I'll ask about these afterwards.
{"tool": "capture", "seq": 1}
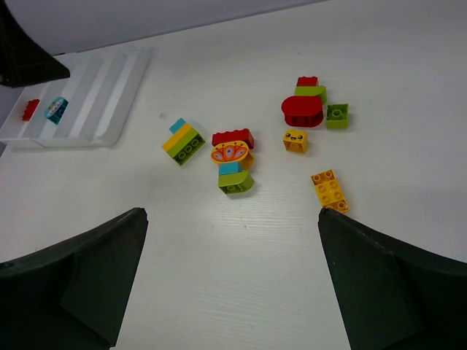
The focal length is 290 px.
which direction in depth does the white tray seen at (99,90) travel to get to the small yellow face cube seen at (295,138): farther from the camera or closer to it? closer
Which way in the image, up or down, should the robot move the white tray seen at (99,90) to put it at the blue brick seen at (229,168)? down
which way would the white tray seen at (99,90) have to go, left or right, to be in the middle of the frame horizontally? right
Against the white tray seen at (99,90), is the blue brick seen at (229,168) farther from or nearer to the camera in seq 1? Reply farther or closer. closer
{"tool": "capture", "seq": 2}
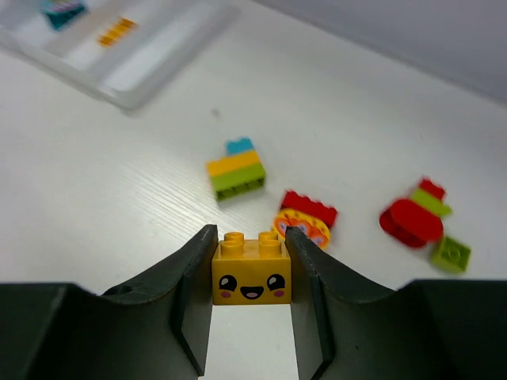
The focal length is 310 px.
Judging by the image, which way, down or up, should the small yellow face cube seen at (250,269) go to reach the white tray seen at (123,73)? up
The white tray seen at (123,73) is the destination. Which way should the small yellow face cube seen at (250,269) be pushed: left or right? left
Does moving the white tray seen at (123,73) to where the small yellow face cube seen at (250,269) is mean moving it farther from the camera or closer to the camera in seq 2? closer
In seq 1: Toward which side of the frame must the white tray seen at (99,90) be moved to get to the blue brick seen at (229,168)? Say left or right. right
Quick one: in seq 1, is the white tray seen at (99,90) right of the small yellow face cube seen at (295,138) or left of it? left
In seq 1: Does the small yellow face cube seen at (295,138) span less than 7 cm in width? yes
